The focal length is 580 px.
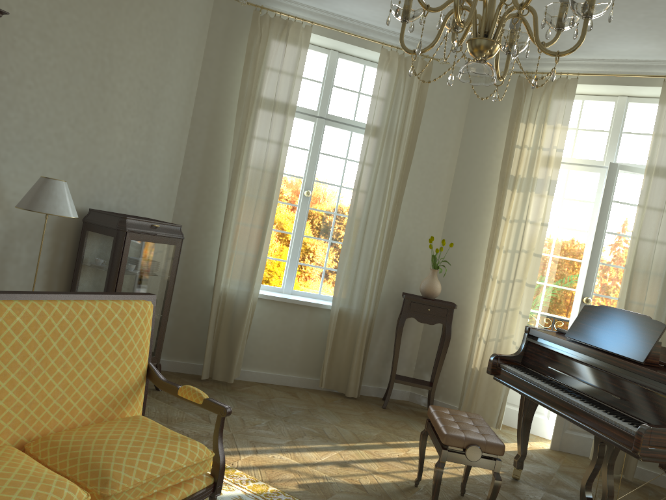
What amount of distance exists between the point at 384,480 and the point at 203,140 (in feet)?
10.9

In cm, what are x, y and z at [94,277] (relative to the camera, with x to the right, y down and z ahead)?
(-178, 21, 431)

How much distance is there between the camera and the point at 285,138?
5356 millimetres

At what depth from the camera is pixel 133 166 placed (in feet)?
15.9

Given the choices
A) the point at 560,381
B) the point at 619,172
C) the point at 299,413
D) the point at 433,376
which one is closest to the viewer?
the point at 560,381

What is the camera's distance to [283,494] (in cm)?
336

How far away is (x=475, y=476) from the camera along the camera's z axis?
4.27 meters

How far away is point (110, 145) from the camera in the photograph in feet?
15.1

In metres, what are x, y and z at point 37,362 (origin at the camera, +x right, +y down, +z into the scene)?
(-1.16, 0.44, 2.26)

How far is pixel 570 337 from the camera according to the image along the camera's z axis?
3.98m

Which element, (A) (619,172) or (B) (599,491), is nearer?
(B) (599,491)

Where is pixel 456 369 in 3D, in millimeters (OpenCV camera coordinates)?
(1246, 1206, 5830)

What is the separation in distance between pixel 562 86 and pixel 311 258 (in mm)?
2926

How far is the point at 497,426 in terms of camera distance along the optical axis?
5.39 meters

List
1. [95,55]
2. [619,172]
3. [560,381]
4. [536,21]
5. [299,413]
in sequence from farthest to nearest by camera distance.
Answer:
[619,172] → [299,413] → [95,55] → [560,381] → [536,21]

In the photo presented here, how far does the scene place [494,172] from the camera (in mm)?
5789

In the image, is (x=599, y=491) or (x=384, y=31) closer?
(x=599, y=491)

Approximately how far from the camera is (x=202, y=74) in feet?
17.4

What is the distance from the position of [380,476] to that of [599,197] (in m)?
3.46

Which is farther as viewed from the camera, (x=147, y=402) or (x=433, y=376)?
(x=433, y=376)

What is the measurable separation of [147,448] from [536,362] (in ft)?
9.57

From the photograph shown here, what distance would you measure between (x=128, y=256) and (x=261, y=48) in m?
2.28

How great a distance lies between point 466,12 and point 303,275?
4118 millimetres
